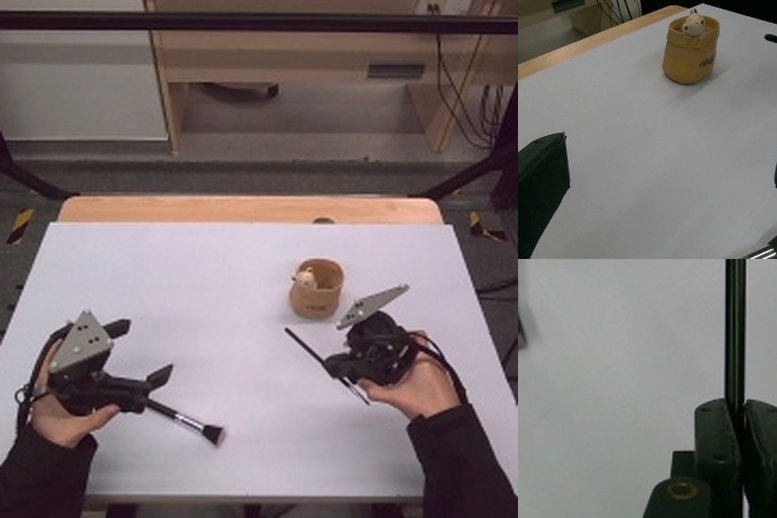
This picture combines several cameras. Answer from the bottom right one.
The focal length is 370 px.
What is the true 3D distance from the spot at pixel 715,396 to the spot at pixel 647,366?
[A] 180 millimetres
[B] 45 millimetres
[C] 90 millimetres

[B]

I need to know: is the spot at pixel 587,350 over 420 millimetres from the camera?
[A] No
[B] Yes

[A]

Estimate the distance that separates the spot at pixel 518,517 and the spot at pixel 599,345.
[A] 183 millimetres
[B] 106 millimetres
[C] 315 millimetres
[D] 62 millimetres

[B]

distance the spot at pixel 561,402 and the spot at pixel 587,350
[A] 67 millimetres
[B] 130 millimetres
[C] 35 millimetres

[C]

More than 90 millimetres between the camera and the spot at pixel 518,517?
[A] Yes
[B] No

[A]

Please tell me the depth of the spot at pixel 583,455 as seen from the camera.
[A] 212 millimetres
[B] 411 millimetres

[A]

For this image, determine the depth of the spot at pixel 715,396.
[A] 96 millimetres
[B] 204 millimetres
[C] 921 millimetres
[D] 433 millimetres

[B]

